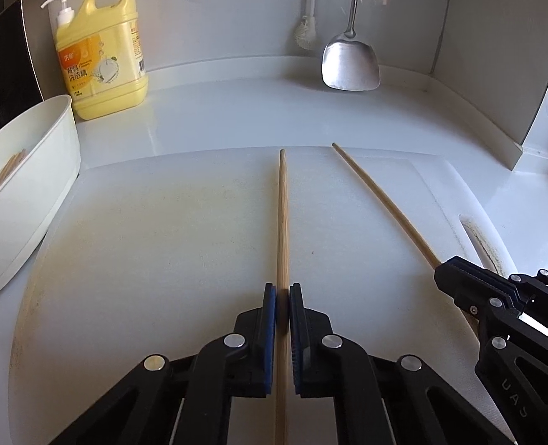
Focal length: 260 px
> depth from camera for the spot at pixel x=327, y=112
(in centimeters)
29.3 cm
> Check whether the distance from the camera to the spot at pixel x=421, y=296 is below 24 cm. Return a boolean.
true
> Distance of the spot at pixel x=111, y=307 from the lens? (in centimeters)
12.2 cm
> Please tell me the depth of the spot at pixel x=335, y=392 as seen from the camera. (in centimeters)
6.3 cm
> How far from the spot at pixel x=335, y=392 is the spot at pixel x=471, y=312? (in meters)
0.089 m
